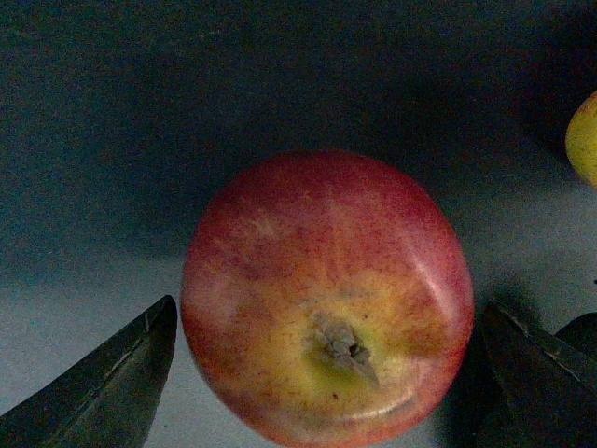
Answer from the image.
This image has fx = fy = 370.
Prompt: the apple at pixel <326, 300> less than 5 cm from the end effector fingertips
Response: Yep

